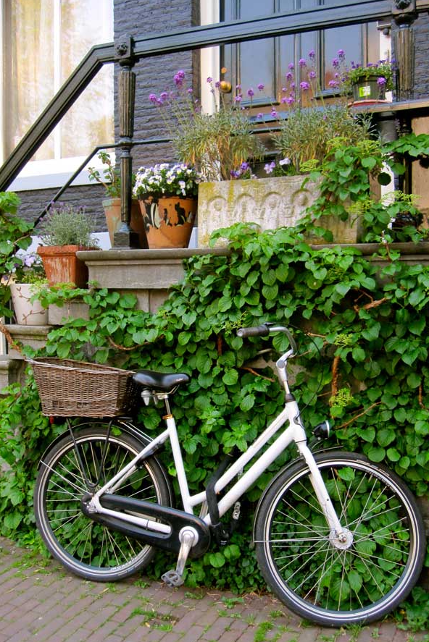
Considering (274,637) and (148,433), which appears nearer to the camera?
(274,637)

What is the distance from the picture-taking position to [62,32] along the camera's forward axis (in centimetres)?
724

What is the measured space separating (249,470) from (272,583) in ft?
1.66

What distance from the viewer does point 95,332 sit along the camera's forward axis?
3532mm

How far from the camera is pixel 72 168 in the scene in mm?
6980

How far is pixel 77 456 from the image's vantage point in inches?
133

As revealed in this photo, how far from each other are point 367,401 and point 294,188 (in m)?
1.13

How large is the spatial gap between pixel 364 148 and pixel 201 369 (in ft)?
4.32

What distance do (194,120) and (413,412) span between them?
6.79ft

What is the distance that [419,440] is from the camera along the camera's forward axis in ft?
9.44

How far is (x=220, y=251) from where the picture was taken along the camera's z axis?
3252 millimetres

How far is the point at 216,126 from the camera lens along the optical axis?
3.57 meters

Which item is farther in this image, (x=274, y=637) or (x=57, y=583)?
(x=57, y=583)

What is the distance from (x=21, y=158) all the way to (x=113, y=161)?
2.26 metres

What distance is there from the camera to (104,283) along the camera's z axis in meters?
3.65

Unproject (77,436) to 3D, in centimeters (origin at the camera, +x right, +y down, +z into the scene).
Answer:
(-75, 63, 347)

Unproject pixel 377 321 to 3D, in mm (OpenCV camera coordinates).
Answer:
(752, 4, 2973)

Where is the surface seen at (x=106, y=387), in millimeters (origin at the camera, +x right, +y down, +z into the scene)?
(-541, 335, 3218)

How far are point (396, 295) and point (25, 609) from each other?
2268 mm

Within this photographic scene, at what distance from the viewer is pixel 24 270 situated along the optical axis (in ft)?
14.0

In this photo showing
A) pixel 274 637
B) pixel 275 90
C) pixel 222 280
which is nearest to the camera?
pixel 274 637

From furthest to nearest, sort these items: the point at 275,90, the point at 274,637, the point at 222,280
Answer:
the point at 275,90, the point at 222,280, the point at 274,637

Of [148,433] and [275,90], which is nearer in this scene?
[148,433]
